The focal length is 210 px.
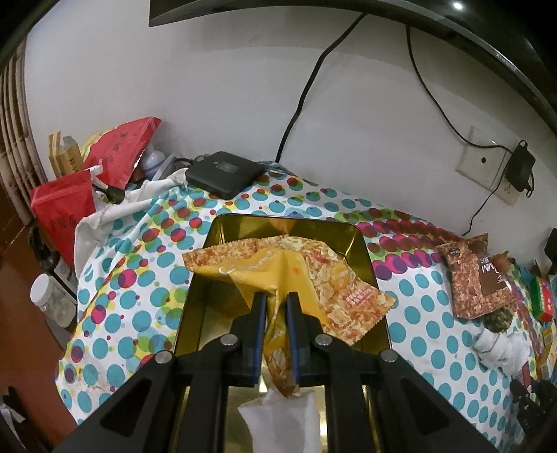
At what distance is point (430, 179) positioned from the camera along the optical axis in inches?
11.03

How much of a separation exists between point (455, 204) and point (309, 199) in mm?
278

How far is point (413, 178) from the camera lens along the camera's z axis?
0.295m

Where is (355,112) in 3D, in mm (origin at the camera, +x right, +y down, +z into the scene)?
(123, -194, 265)

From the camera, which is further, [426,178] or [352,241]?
[426,178]

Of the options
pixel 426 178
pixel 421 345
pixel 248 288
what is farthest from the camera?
pixel 426 178

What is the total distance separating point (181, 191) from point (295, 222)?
0.680 ft

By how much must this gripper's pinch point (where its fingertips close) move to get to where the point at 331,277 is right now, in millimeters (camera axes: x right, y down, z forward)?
(41, -8, 17)

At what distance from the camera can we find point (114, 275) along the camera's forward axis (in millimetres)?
212

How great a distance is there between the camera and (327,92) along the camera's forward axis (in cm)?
26.0

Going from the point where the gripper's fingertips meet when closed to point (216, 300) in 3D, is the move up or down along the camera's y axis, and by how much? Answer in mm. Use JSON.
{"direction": "down", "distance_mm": 25}

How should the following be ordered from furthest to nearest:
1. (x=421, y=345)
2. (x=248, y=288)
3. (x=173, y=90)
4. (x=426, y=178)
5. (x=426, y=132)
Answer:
(x=173, y=90) → (x=426, y=178) → (x=426, y=132) → (x=421, y=345) → (x=248, y=288)

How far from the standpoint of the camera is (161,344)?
16.9 cm

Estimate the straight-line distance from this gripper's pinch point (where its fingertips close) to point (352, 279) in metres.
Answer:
0.064

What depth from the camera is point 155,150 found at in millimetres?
399

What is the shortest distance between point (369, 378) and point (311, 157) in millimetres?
347

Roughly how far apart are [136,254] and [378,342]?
0.941 ft

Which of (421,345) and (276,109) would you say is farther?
(276,109)

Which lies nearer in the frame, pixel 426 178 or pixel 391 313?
pixel 391 313

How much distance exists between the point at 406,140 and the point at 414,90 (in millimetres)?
84

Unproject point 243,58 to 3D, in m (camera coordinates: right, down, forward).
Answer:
(-0.051, -0.299, 0.254)

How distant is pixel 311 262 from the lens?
0.146 m

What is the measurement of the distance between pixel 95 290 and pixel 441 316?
1.504ft

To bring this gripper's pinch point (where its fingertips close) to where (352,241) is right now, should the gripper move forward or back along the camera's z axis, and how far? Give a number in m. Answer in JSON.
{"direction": "forward", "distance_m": 0.095}

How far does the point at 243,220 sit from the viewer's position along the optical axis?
0.224 meters

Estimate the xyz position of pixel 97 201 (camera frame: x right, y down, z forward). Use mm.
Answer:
(-284, -63, 250)

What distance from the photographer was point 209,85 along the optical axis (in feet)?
0.991
